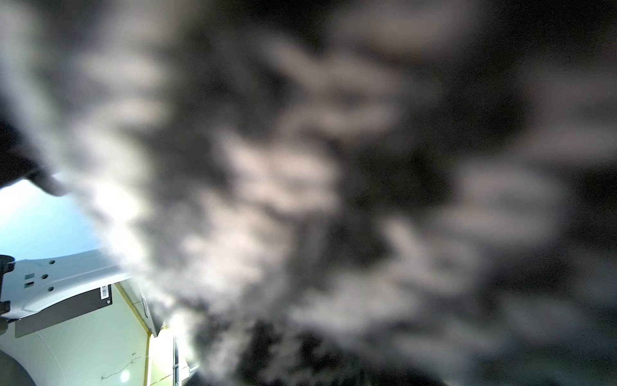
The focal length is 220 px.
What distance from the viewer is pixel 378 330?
58mm

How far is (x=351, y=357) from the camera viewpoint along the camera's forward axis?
6.7cm

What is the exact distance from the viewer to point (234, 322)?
0.06 m

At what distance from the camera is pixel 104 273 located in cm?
32.2

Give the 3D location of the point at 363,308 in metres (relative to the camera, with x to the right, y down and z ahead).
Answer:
(0.014, 0.029, 0.055)

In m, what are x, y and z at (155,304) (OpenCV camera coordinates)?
(-0.037, 0.027, 0.052)

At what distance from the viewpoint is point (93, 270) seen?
317mm

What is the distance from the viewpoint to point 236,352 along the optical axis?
60 millimetres

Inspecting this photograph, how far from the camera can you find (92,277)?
1.025 ft

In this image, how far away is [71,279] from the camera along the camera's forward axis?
0.30 metres

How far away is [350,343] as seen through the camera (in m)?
0.06

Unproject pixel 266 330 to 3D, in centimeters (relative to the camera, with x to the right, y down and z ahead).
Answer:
(-1.1, 3.7, 6.0)
